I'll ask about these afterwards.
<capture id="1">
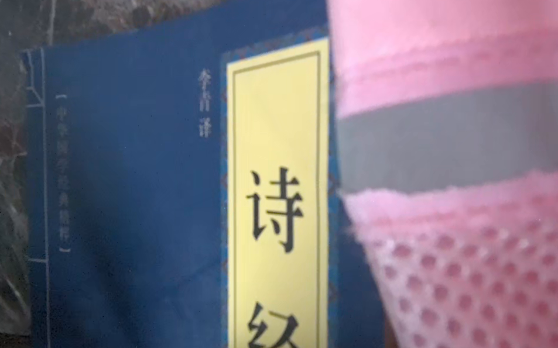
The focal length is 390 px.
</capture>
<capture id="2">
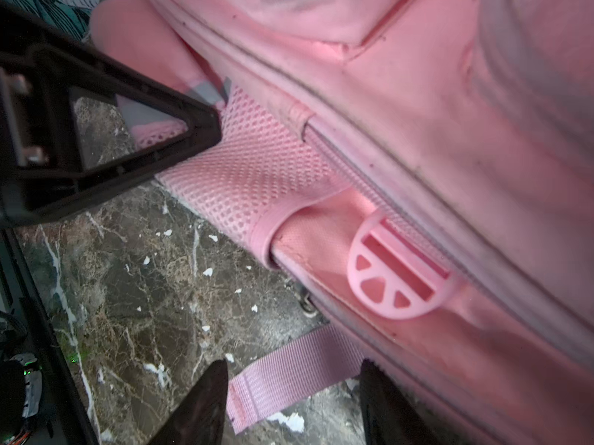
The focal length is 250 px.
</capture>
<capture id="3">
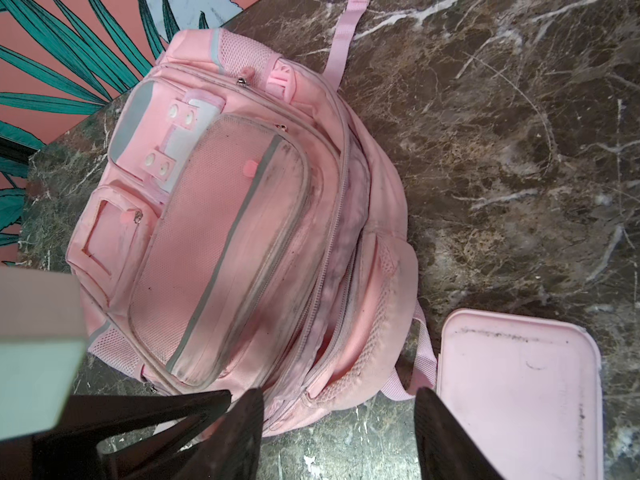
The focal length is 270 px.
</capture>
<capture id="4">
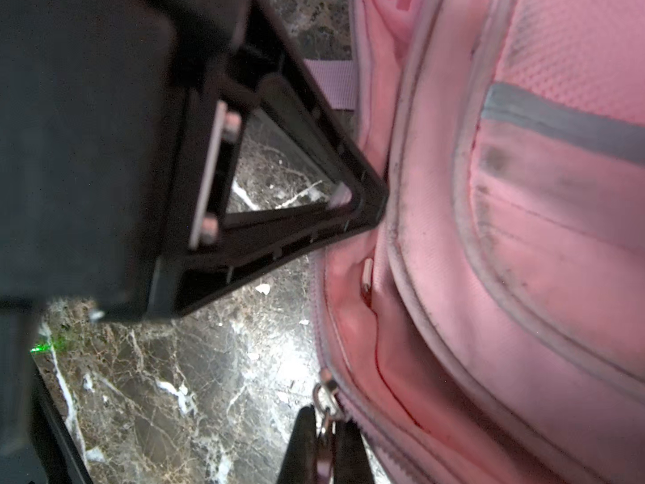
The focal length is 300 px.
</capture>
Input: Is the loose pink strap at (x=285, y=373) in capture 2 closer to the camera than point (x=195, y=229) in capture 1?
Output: no
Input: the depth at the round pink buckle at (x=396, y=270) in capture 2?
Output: ~3.3 inches
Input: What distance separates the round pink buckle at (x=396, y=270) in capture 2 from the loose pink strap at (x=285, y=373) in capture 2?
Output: ~3.6 inches
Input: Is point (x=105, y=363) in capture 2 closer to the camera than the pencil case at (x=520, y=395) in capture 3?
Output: no
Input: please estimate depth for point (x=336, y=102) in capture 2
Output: ~3.5 inches
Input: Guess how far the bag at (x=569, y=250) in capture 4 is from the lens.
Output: ~3.3 inches
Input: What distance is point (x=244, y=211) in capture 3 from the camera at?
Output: ~9.3 inches
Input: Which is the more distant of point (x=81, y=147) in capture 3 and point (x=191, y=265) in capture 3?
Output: point (x=81, y=147) in capture 3
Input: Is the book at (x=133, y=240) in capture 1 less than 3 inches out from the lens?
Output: no
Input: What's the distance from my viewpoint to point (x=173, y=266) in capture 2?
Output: ~7.5 inches
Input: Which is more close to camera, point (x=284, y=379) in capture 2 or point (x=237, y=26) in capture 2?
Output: point (x=237, y=26) in capture 2
